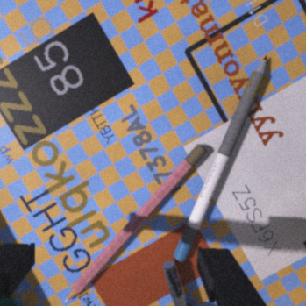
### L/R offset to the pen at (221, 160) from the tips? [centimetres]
right: 5.9 centimetres

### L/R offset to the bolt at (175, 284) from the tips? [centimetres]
right: 3.1 centimetres

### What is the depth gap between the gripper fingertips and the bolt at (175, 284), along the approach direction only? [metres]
0.040 metres

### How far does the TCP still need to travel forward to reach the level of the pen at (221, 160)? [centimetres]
4.3 centimetres

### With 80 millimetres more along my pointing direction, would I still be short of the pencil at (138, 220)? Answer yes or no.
no

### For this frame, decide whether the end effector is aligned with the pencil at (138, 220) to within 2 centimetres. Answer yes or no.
yes

